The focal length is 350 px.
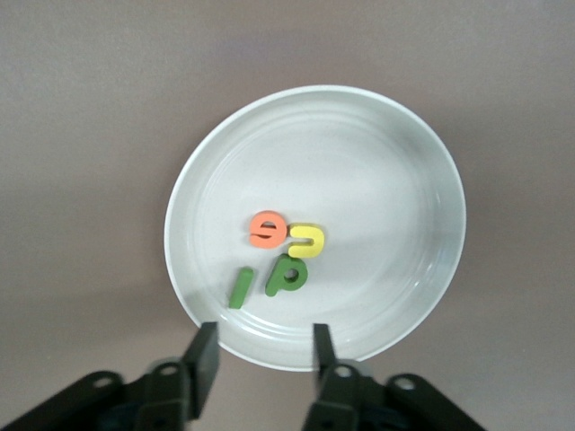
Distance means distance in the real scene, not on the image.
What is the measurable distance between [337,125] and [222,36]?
0.285ft

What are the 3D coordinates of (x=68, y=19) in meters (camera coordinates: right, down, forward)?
(-0.124, -0.111, 0.194)

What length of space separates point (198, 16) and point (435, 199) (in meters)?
0.189

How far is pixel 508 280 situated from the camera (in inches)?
11.14

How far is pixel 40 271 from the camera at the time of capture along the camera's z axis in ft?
0.775

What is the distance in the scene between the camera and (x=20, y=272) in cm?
23.5

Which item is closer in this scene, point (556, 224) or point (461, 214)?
point (461, 214)

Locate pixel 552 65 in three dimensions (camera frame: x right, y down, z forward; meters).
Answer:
(0.177, -0.102, 0.233)

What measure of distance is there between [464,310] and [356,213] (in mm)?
133

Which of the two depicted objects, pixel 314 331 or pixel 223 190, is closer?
pixel 314 331

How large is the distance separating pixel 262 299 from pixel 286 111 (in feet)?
0.443

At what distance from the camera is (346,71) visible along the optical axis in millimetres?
219

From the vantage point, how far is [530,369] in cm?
31.5

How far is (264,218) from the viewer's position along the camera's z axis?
23.5cm

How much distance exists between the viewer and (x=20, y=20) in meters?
0.191

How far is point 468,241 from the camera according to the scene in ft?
0.878

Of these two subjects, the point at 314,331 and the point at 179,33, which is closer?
the point at 314,331
